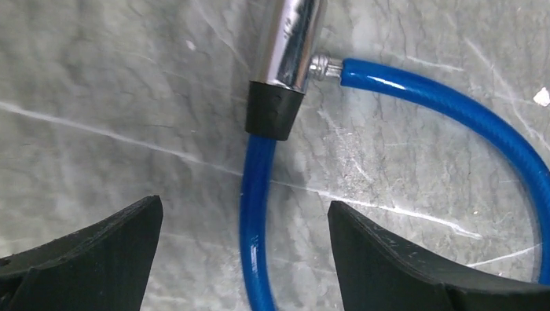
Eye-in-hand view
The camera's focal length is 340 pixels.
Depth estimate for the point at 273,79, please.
0.140 metres
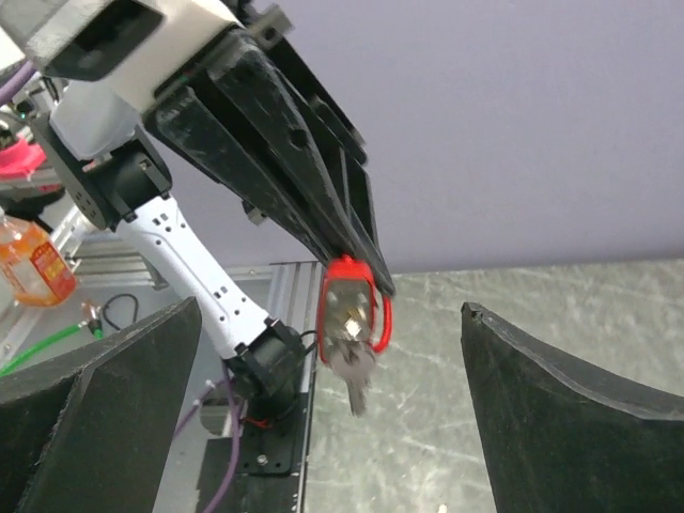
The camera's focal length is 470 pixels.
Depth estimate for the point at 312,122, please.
0.221 metres
